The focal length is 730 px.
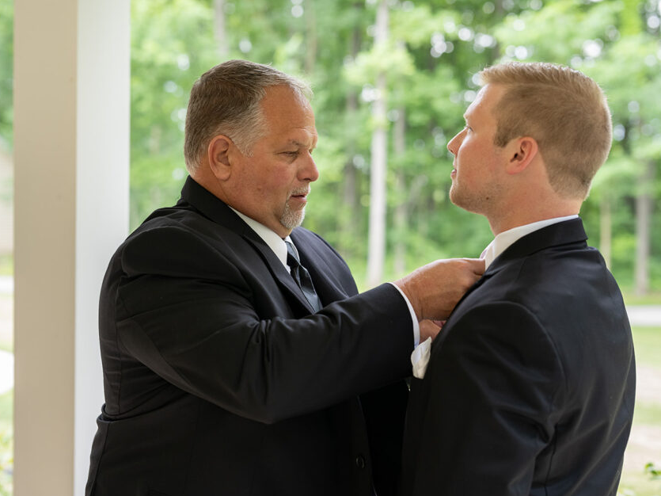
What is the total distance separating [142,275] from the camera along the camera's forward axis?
5.03 ft

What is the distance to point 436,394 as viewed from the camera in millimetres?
1274

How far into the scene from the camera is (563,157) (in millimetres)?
1332

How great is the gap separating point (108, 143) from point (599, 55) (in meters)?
5.56

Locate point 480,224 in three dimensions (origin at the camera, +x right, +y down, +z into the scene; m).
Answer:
(1.52, -0.24, 7.42)

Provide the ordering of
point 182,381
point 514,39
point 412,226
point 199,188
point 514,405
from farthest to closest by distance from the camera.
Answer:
point 412,226 > point 514,39 > point 199,188 > point 182,381 > point 514,405

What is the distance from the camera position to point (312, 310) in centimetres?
169

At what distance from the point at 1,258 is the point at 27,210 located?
584 centimetres

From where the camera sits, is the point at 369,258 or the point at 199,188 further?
the point at 369,258

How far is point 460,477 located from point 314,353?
0.35 m

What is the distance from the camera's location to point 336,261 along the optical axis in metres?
2.09

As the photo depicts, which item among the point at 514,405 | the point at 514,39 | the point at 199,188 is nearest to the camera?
the point at 514,405

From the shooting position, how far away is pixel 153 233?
1.55m

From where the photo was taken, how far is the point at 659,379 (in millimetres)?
4814

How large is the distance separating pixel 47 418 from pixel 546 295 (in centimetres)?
155

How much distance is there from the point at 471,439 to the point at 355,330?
334 mm

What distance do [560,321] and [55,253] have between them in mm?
1443

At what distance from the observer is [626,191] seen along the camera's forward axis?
632 centimetres

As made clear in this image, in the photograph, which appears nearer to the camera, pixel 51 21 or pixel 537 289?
pixel 537 289

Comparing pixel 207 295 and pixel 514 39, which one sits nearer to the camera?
pixel 207 295

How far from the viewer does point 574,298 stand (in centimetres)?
128

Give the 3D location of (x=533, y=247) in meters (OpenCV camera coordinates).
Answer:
(0.37, 0.00, 1.35)

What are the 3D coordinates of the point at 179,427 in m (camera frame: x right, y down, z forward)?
(-0.33, 0.39, 1.57)
